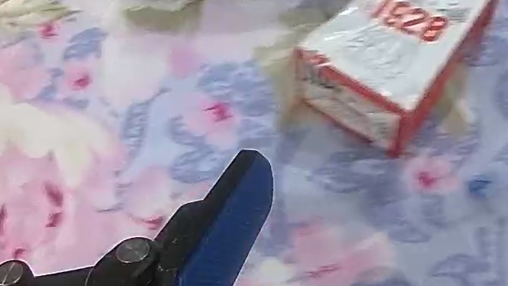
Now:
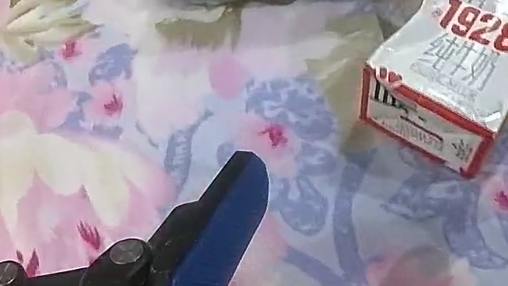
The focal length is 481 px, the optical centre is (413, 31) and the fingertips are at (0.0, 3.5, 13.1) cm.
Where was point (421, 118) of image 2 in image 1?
[349, 99]
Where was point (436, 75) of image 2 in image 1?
[361, 59]
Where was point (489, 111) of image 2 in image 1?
[405, 92]
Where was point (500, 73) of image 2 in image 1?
[422, 60]
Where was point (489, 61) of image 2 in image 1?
[413, 49]
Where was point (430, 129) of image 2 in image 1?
[357, 110]
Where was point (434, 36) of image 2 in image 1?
[364, 26]
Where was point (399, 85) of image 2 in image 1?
[325, 67]
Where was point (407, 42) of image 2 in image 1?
[338, 30]
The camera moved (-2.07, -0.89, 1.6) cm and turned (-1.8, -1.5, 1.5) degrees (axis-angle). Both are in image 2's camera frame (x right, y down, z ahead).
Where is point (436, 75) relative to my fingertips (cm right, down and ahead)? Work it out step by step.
In image 1: (361, 59)
Lens distortion: small
Without the rotation = (361, 59) rotated by (1.8, 1.5, -1.5) degrees = (374, 45)
Disparity in x = 374 - 436 = -62 px
Pixels from centre = 374 - 413 = -39 px
Depth = (focal length * move right - pixels from centre * move ahead) / disparity = (481 * (-2.07) - (-39) * 1.6) / (-62) = (-995.67 - (-62.4)) / (-62) = -933.27 / (-62) = 15.1 cm
Right of the camera = (x - centre x) * depth / focal length = (436 - 413) * 15.1 / 481 = 0.7 cm
Down from the camera = (y - centre y) * depth / focal length = (75 - 31) * 15.1 / 481 = 1.4 cm
Offset = (right, down, depth) - fingertips = (0.7, 1.4, 15.1) - (0.0, 3.5, 13.1) = (0.7, -2.1, 2.0) cm
Is that point where the fingertips would close? no
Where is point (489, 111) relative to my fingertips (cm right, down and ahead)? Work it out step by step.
In image 1: (405, 92)
Lens distortion: small
Without the rotation = (405, 92) rotated by (1.8, 1.5, -1.5) degrees = (419, 77)
Disparity in x = 419 - 489 = -70 px
Pixels from centre = 419 - 413 = 6 px
Depth = (focal length * move right - pixels from centre * move ahead) / disparity = (481 * (-2.07) - 6 * 1.6) / (-70) = (-995.67 - 9.6) / (-70) = -1005.27 / (-70) = 14.4 cm
Right of the camera = (x - centre x) * depth / focal length = (489 - 413) * 14.4 / 481 = 2.3 cm
Down from the camera = (y - centre y) * depth / focal length = (111 - 31) * 14.4 / 481 = 2.4 cm
Offset = (right, down, depth) - fingertips = (2.3, 2.4, 14.4) - (0.0, 3.5, 13.1) = (2.3, -1.1, 1.3) cm
Is that point where the fingertips would close? no
